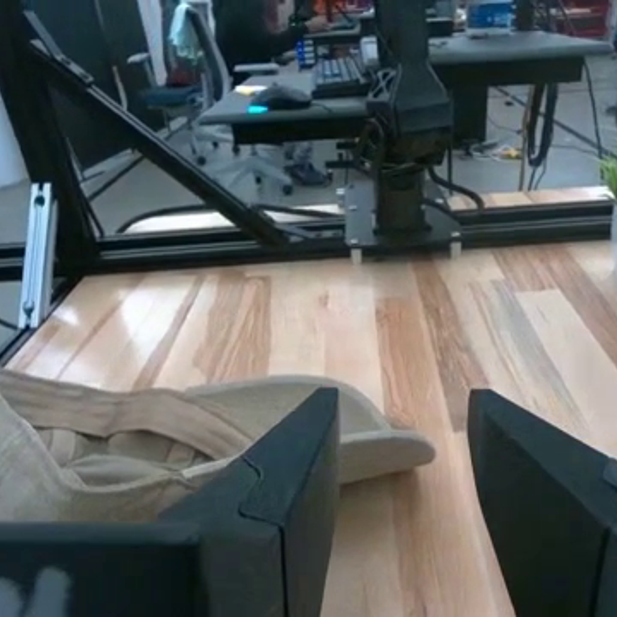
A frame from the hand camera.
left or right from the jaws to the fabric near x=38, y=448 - left
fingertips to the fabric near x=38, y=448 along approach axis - 104 mm
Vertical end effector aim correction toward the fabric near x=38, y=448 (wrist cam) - down
